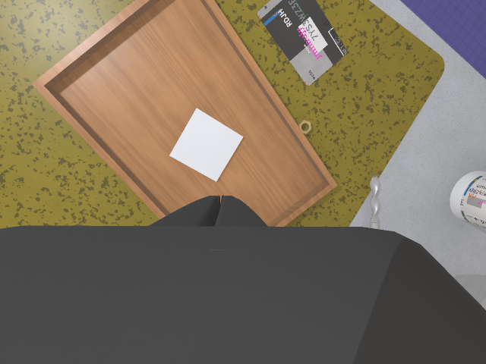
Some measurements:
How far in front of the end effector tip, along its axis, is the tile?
Looking down the gripper's axis, the fingertips are behind the tile by 16.3 cm.
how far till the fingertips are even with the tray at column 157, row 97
Along the gripper's pointing direction, the tray lies ahead of the fingertips by 16.5 cm.
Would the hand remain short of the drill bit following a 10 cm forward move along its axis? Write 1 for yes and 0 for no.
1
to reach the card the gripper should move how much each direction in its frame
Seen from the gripper's frame, the fingertips reach the card by moving 6.8 cm right, 8.7 cm up and 19.8 cm forward.
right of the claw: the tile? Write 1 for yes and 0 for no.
0
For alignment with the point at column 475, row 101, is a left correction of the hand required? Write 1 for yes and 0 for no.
0
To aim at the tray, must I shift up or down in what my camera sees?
As shown by the wrist cam, the gripper reaches the tray in aim by moving up.
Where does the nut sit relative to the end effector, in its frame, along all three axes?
In the end effector's own frame, reaching the nut takes a move of 7.7 cm right, 0.3 cm up and 18.3 cm forward.
